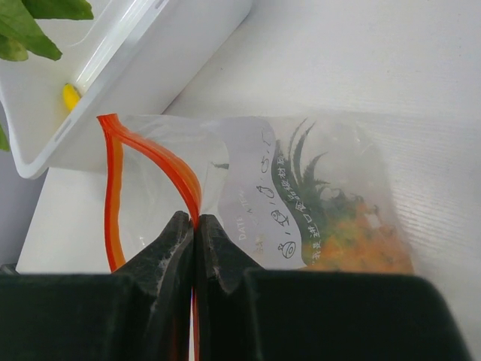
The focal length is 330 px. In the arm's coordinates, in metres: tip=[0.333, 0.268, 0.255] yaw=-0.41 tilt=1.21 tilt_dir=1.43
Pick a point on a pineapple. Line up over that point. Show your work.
Pineapple: pixel (349, 244)
Going straight down, the gripper lands at: (320, 243)
Gap right in the picture ~ 0.025 m
Gap up in the picture ~ -0.002 m
Picture right, in the arm's axes = (cos(yaw), sin(yaw)) = (cos(-0.41), sin(-0.41)) = (0.917, -0.399)
Picture up, in the arm's axes = (-sin(yaw), cos(yaw)) = (0.399, 0.917)
Move = gap right * picture right + gap up * picture up = 0.025 * (0.917, -0.399) + (-0.002) * (0.399, 0.917) = (0.022, -0.012) m
New position = tip + move = (0.333, 0.268) + (0.022, -0.012) = (0.355, 0.256) m
Distance to move = sqrt(0.022**2 + (-0.012)**2) = 0.025 m
Lined up already (within 0.02 m)? 0.025 >= 0.02, so no
